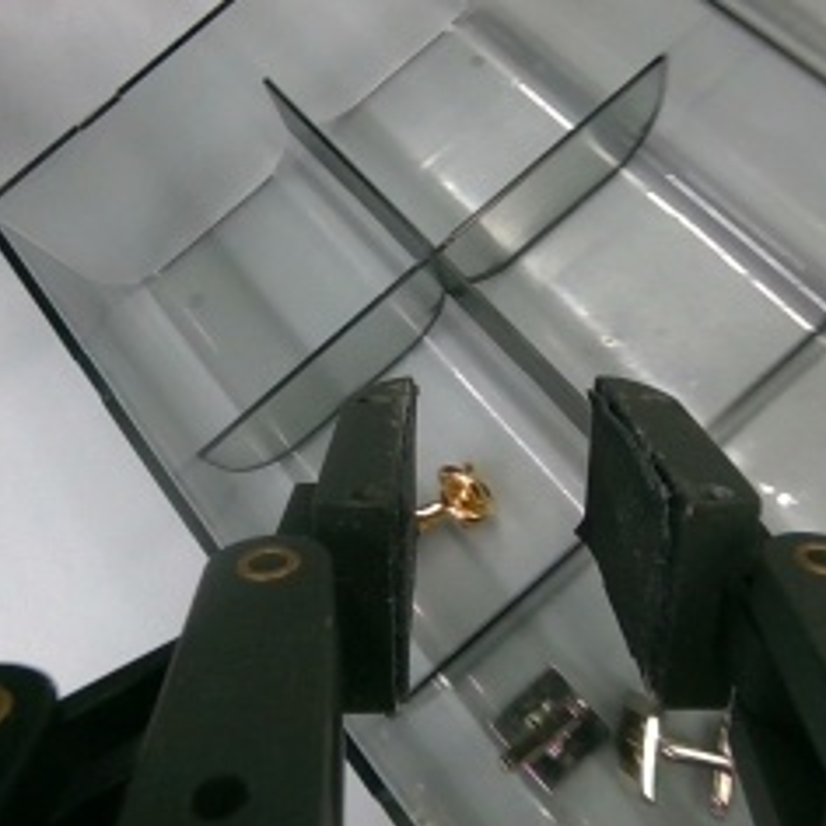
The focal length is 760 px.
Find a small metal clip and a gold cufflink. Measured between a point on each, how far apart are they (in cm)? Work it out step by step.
Small metal clip: at (551, 729), depth: about 14.0 cm
Gold cufflink: at (463, 505), depth: about 15.1 cm
Difference across the image: about 4.3 cm
Depth difference = 15.1 - 14.0 = 1.1 cm
Straight-line distance = sqrt(difference across the image^2 + depth difference^2) = sqrt(4.3^2 + 1.1^2) = 4.4 cm
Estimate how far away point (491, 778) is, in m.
0.142
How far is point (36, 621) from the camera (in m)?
0.171
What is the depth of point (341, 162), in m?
0.162
